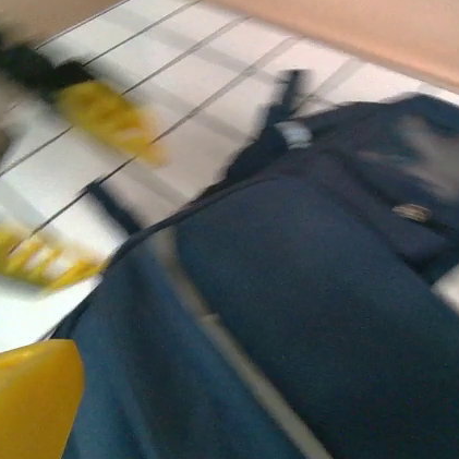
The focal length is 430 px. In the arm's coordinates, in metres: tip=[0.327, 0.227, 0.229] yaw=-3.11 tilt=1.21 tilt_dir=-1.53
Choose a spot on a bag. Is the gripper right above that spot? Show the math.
Bag: pixel (359, 205)
Going straight down, the gripper lands: below the image
Gap right in the image ≈ 0.046 m
Gap up in the image ≈ 0.169 m
Image right, in the arm's axes = (cos(yaw), sin(yaw)) = (cos(-3.11), sin(-3.11)) = (-1.000, -0.032)
Image up, in the arm's axes = (-sin(yaw), cos(yaw)) = (0.032, -1.000)
Move = gap right * image right + gap up * image up = 0.046 * (-1.000, -0.032) + 0.169 * (0.032, -1.000) = (-0.041, -0.170) m
New position = tip + move = (0.327, 0.227) + (-0.041, -0.170) = (0.286, 0.057) m
Length of the move = sqrt((-0.041)^2 + (-0.170)^2) = 0.175 m
Lined up (within 0.02 m)? 0.175 >= 0.02, so no
